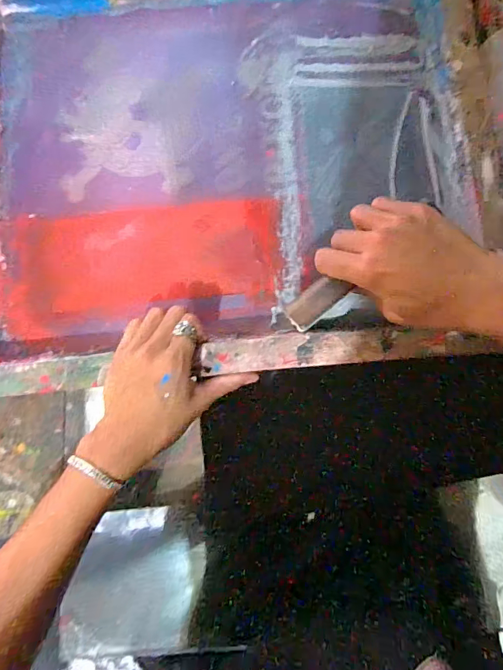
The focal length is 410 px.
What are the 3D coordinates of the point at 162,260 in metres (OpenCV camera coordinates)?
(-0.092, -0.083, 0.446)

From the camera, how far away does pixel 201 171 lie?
0.43m

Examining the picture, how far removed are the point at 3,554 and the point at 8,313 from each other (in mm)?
220

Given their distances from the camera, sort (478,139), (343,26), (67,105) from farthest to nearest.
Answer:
1. (67,105)
2. (343,26)
3. (478,139)

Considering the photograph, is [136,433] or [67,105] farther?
[67,105]

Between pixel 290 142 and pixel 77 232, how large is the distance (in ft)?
0.81

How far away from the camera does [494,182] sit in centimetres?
36.0

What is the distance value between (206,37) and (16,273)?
1.093 ft

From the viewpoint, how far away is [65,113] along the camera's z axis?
0.46 meters

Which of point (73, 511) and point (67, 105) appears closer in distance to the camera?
point (73, 511)

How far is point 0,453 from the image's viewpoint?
49.0cm

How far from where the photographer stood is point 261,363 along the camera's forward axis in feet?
1.30

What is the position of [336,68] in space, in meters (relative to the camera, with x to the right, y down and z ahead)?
(0.095, -0.304, 0.412)

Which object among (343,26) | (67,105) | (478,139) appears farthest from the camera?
(67,105)

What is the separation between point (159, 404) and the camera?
1.230 feet

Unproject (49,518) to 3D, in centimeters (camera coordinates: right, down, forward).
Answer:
(-15.0, 13.2, 37.5)

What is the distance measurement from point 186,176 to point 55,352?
0.23m

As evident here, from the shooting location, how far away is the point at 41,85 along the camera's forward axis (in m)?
0.46

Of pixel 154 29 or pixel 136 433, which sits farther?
pixel 154 29

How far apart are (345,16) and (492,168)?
24.7 cm

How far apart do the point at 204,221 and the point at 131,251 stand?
8.3 centimetres

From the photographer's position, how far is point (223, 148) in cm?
43.0

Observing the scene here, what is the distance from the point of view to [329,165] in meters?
0.42
